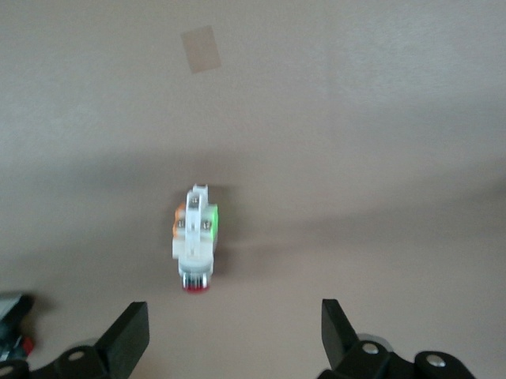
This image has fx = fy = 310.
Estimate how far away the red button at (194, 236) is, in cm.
24.1
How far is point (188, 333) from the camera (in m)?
0.286
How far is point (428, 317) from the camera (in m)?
0.287
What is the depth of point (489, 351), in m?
0.297
